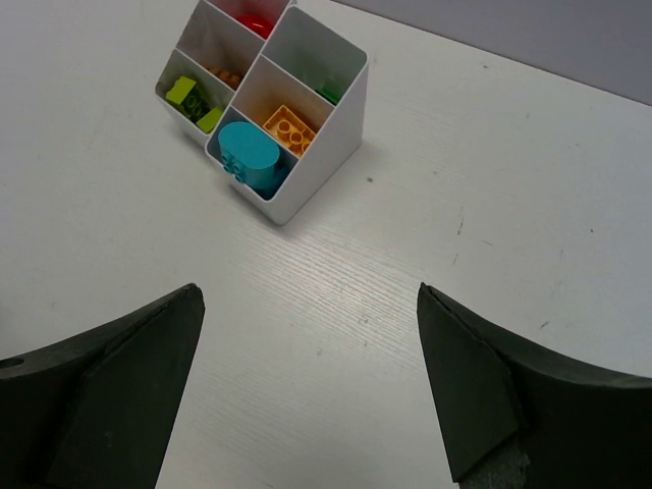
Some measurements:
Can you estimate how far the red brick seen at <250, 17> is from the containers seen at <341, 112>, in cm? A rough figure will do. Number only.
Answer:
18
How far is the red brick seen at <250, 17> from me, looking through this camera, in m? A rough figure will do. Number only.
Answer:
0.43
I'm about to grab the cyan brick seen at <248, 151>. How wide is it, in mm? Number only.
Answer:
53
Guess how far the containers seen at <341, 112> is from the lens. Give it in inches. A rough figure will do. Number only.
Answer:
14
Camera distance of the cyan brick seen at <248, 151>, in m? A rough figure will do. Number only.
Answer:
0.36
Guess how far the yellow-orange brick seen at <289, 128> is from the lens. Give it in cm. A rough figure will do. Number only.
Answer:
40
